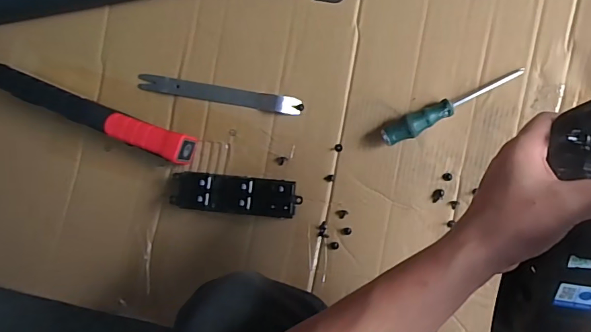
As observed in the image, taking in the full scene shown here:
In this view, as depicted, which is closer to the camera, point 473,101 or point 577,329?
point 577,329

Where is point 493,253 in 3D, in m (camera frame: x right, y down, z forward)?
(0.127, 0.056, 0.271)

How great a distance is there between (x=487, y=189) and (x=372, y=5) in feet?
1.21

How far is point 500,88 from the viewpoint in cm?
54.1

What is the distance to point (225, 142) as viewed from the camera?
0.64 metres

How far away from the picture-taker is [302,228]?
596 millimetres

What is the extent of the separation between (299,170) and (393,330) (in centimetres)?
34.2

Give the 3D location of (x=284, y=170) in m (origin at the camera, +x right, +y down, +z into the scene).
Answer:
(-0.013, 0.006, 0.610)

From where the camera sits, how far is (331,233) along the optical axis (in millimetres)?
589

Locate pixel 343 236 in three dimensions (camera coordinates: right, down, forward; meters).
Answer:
(0.066, 0.094, 0.586)

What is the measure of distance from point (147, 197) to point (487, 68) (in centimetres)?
49.3

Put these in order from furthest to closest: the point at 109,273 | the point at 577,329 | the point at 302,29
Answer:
the point at 109,273 → the point at 302,29 → the point at 577,329

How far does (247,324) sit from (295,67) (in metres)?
0.36

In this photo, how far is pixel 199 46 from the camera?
64.7cm

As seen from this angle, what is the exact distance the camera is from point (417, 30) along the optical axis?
565mm

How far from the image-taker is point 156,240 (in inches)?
24.99

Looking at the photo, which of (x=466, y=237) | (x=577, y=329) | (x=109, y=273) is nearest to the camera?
(x=466, y=237)

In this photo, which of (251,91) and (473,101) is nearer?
(473,101)

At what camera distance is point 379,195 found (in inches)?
22.93

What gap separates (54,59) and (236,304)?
0.57 meters

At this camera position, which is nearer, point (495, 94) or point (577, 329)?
point (577, 329)

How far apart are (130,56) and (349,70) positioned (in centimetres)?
32.7

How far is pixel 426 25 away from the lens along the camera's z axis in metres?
0.56
